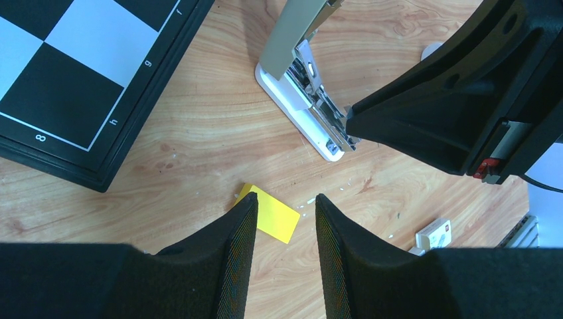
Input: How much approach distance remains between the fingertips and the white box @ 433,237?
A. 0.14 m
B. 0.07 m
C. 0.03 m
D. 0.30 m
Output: B
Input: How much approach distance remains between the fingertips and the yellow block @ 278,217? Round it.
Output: 0.02 m.
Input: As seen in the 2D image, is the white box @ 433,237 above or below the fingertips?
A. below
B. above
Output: A
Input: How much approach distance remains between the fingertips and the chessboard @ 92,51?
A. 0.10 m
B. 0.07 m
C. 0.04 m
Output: C
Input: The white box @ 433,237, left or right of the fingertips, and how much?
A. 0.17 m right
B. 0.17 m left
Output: A
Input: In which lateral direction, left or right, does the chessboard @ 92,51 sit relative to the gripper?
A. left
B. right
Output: A
